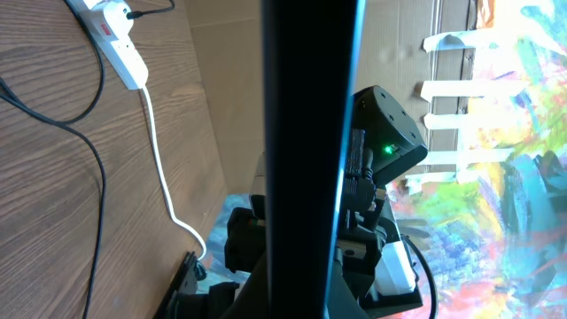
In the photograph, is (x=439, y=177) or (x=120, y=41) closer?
(x=120, y=41)

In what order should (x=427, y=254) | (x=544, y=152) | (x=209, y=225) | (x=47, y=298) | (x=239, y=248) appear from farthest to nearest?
(x=427, y=254) > (x=544, y=152) > (x=209, y=225) > (x=47, y=298) > (x=239, y=248)

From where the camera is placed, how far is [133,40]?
57.6 centimetres

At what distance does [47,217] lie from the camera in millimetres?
353

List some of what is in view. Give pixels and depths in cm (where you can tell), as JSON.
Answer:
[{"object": "phone", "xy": [306, 133], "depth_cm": 4.7}, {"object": "socket", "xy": [120, 40], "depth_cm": 48.7}, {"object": "thick white cord", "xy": [159, 168]}]

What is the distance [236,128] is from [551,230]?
130.0 centimetres

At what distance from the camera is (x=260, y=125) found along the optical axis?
100.1 cm

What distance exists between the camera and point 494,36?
860mm

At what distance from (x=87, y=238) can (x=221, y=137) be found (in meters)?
0.643

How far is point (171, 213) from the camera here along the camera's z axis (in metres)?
0.651

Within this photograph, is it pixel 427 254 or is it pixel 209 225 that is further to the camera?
pixel 427 254

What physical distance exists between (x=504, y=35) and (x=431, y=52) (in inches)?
8.66

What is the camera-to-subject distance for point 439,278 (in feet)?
4.169

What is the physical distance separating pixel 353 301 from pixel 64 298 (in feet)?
1.463

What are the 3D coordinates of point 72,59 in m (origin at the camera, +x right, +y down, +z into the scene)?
(-0.309, -0.146, 0.416)

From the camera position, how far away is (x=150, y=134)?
603 millimetres

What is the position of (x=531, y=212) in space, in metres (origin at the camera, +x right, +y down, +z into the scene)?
(0.961, 0.203, 1.109)

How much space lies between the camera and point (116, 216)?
1.556 feet
